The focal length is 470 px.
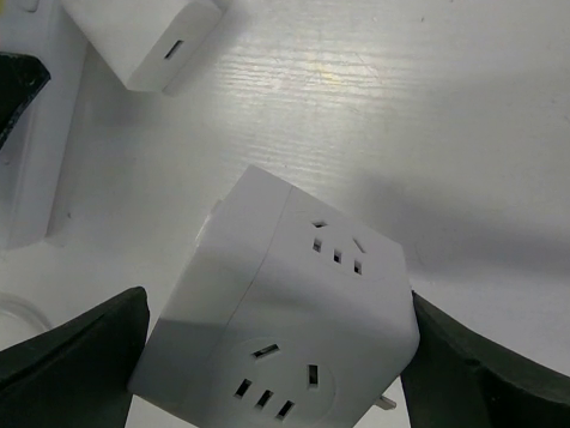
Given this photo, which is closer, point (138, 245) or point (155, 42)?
point (155, 42)

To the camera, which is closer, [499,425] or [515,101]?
[499,425]

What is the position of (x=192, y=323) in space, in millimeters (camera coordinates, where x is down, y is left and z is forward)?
(27, 23, 115)

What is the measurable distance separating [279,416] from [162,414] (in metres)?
0.206

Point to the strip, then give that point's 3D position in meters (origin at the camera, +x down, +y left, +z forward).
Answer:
(35, 136), at (-0.043, 0.139, 0.263)

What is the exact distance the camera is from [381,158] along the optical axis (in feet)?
0.707

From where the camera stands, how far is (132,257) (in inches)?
11.11

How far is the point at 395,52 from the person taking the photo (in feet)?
0.674

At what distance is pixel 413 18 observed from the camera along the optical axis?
0.657 feet

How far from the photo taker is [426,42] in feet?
0.656

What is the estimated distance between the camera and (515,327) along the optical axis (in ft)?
0.676

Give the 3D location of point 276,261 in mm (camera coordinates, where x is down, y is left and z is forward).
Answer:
(11, 2, 111)

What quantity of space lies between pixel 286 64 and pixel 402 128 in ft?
0.205

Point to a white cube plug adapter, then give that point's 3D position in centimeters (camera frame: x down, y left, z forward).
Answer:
(289, 329), at (2.8, -0.1, 11.3)

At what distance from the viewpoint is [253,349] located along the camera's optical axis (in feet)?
0.381

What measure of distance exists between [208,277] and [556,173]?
0.154 metres

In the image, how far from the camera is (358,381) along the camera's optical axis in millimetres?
117

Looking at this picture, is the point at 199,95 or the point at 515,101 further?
the point at 199,95

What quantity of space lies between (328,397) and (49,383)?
0.066 metres
